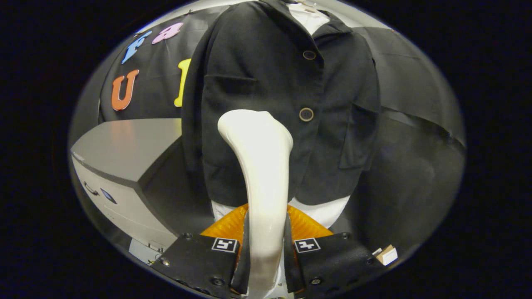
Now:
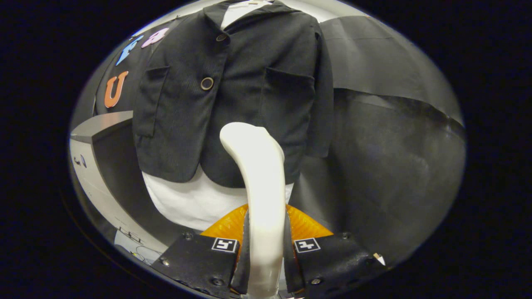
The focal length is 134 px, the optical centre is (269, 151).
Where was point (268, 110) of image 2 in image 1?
[350, 142]
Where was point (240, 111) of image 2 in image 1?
[332, 142]
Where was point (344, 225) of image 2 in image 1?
[365, 220]
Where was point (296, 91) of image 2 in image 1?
[367, 126]
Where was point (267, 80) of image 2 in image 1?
[352, 115]
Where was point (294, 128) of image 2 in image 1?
[363, 154]
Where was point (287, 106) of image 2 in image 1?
[361, 138]
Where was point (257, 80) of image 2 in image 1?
[345, 114]
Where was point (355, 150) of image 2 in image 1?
[380, 158]
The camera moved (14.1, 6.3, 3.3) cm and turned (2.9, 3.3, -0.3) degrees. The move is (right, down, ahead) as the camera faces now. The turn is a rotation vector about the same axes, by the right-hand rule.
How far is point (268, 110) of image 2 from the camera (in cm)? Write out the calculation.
In image 1: (350, 142)
Lens distortion: too large to triangulate
Depth by eye ~ 19.4 cm
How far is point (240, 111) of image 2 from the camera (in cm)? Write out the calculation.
In image 1: (332, 142)
Lens distortion: too large to triangulate
Depth by eye ~ 18.8 cm
